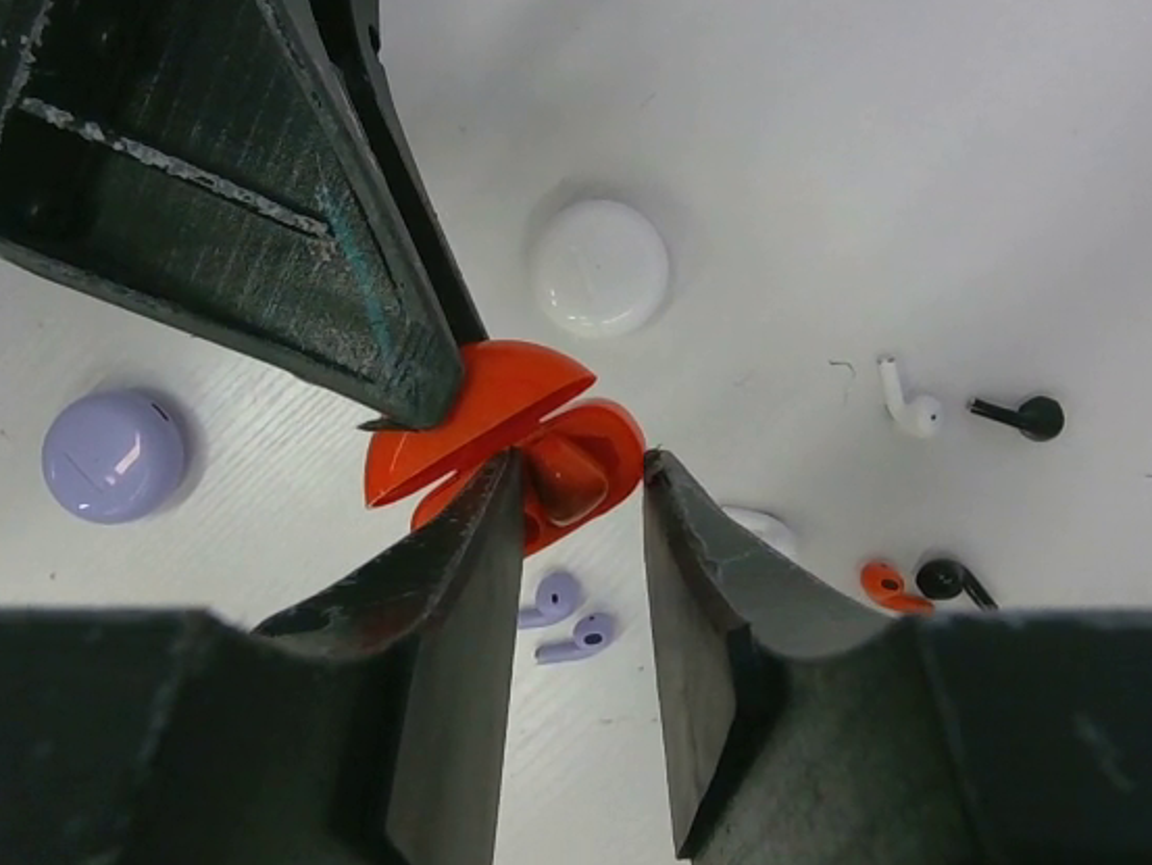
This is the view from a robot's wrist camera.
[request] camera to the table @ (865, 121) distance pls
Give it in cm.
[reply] About 30.0 cm
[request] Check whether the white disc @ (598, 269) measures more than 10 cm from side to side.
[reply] No
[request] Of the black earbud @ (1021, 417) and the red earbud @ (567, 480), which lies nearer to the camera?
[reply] The red earbud
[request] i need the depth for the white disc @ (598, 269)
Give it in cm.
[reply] About 28.8 cm
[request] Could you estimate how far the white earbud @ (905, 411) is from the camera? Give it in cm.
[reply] About 29.7 cm
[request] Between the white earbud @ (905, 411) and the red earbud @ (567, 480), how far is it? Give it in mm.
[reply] About 188 mm
